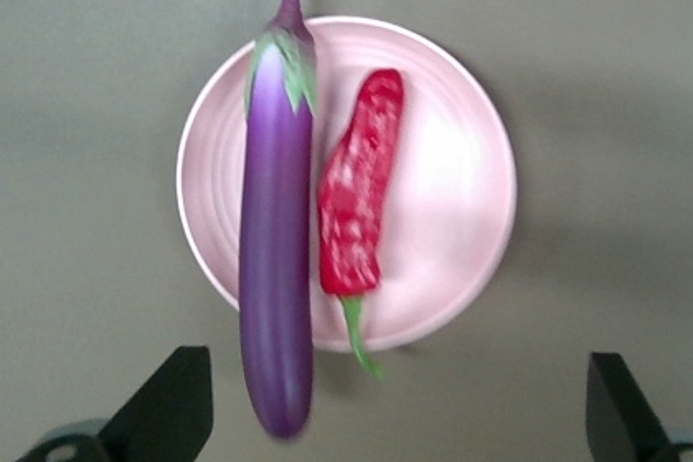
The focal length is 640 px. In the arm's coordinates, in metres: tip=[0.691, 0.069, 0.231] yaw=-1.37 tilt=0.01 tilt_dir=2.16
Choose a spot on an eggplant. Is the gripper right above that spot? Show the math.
Eggplant: at (282, 75)
Where the gripper would land: (428, 214)
Gap right in the picture ≈ -0.073 m
Gap up in the picture ≈ 0.085 m
Picture right, in the arm's axes = (cos(yaw), sin(yaw)) = (cos(-1.37), sin(-1.37)) = (0.199, -0.980)
Picture up, in the arm's axes = (-sin(yaw), cos(yaw)) = (0.980, 0.199)
Move = gap right × picture right + gap up × picture up = -0.073 × (0.199, -0.980) + 0.085 × (0.980, 0.199) = (0.069, 0.088) m
Target = tip + move = (0.691, 0.069) + (0.069, 0.088) = (0.760, 0.157) m
Length of the move = √(0.069² + 0.088²) = 0.112 m
Lined up (within 0.02 m)? 0.112 ≥ 0.02, so no
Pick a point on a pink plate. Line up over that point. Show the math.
Pink plate: at (452, 193)
Where the gripper would land: (428, 214)
Gap right in the picture ≈ 0.015 m
Gap up in the picture ≈ 0.012 m
Picture right, in the arm's axes = (cos(yaw), sin(yaw)) = (cos(-1.37), sin(-1.37)) = (0.199, -0.980)
Picture up, in the arm's axes = (-sin(yaw), cos(yaw)) = (0.980, 0.199)
Move = gap right × picture right + gap up × picture up = 0.015 × (0.199, -0.980) + 0.012 × (0.980, 0.199) = (0.015, -0.012) m
Target = tip + move = (0.691, 0.069) + (0.015, -0.012) = (0.706, 0.057) m
Length of the move = √(0.015² + (-0.012)²) = 0.019 m
Lined up before moving (within 0.02 m)? 0.019 < 0.02, so yes
